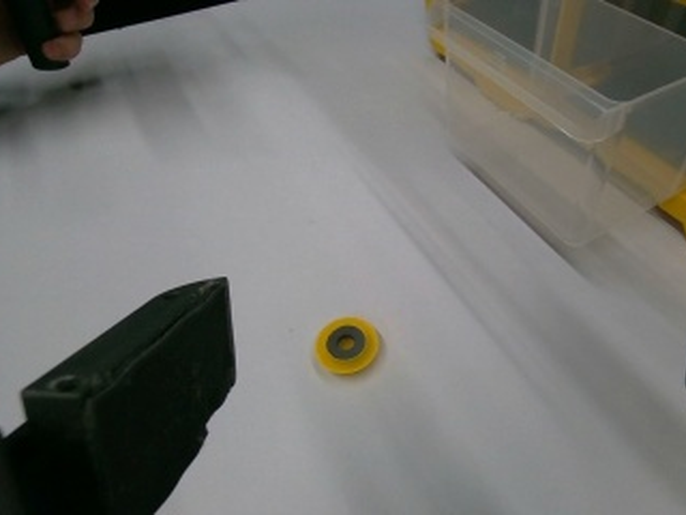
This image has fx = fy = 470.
(1) How much is the width of the yellow disc located at (x=348, y=337)?
Solution: About 2.9 cm.
(2) How far into the scene is the yellow disc located at (x=348, y=337), counting from the camera?
Solution: About 22.2 cm.
